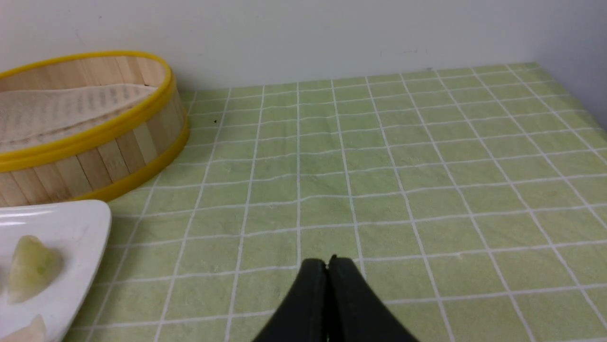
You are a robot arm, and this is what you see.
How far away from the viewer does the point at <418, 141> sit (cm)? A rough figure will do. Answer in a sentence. Looking through the camera, the point at <418, 141> is about 45cm away.
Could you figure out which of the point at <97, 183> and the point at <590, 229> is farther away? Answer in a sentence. When the point at <97, 183> and the point at <590, 229> are compared by camera distance, the farther is the point at <97, 183>.
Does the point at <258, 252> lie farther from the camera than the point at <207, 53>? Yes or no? no
